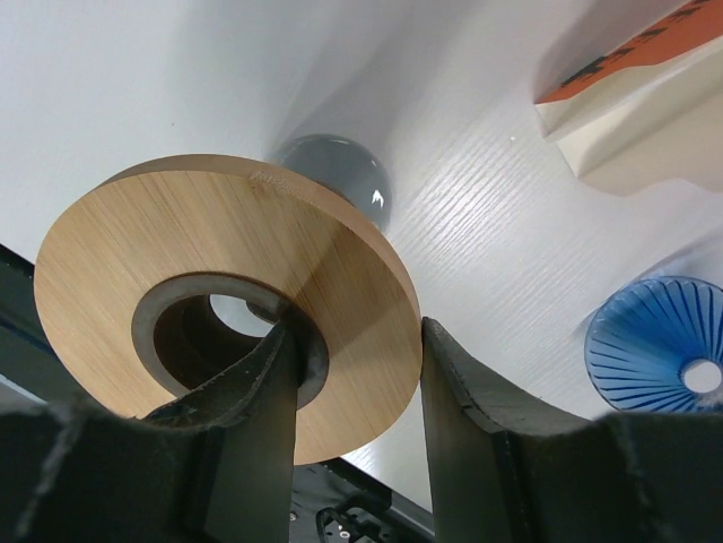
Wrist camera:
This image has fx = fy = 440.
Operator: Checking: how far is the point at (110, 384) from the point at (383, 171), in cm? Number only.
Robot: 19.5
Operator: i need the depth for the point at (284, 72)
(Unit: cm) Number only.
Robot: 26.3
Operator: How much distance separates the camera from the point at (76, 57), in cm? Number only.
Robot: 27.1
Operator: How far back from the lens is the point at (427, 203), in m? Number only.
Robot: 0.290
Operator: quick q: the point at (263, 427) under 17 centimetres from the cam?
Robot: yes
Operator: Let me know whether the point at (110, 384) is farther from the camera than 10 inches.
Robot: no
